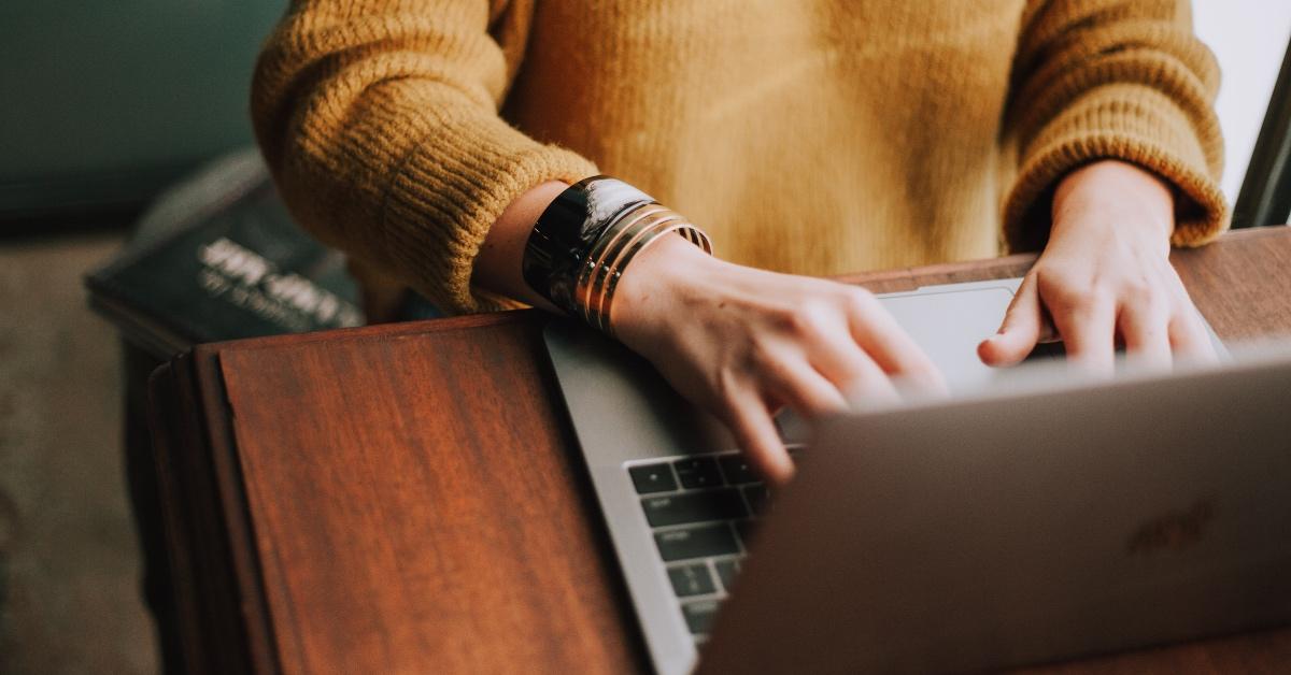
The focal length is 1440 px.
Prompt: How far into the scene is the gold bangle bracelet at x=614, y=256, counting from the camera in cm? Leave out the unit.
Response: 66.3

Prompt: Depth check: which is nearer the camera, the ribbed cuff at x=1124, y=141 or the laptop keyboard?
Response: laptop keyboard

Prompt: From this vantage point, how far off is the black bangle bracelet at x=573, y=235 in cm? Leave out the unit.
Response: 67.3

